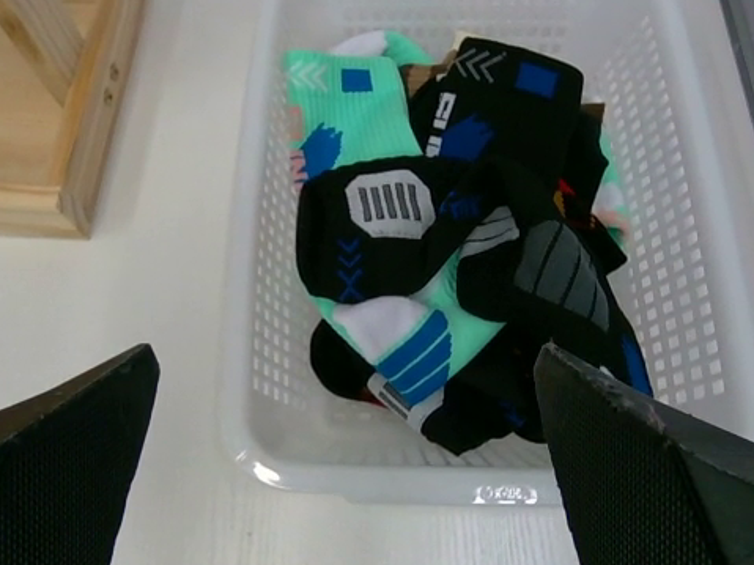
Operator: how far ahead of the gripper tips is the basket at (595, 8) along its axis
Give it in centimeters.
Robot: 33.6 cm
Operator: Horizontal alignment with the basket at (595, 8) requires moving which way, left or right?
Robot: Right
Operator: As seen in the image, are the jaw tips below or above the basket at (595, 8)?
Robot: Below
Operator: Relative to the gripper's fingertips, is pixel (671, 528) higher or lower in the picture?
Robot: Lower
